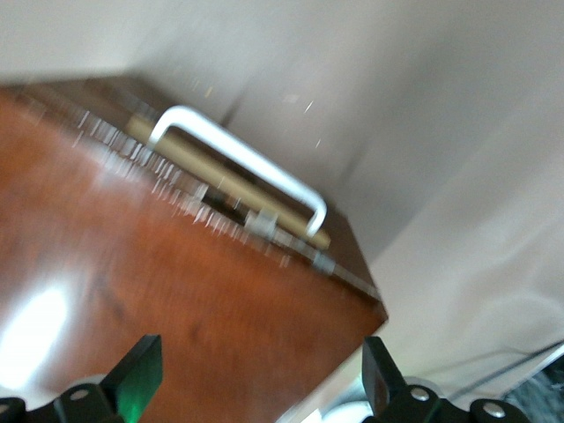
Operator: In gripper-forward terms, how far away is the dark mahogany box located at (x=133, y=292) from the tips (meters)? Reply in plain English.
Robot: The fingertips would come level with the dark mahogany box located at (x=133, y=292) after a forward move of 0.114 meters.
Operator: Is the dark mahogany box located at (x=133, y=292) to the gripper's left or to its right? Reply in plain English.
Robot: To bring the tool in line with the dark mahogany box located at (x=133, y=292), nudge it left.
